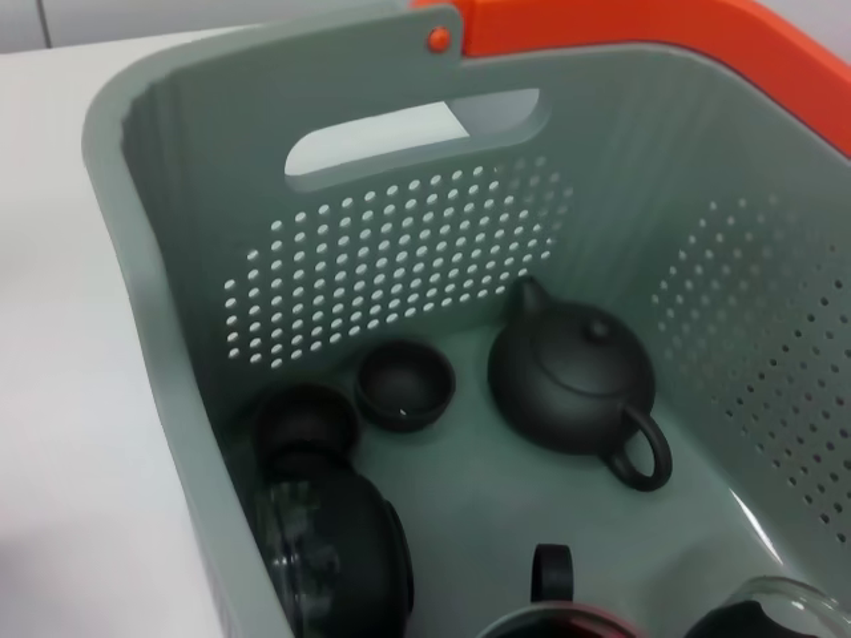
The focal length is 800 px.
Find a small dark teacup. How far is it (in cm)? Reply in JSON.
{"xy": [406, 386], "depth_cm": 39.4}
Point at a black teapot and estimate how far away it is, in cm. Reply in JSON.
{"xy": [572, 379], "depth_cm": 36.8}
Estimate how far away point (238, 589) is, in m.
0.179
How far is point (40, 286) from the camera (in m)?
0.423
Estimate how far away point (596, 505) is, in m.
0.381
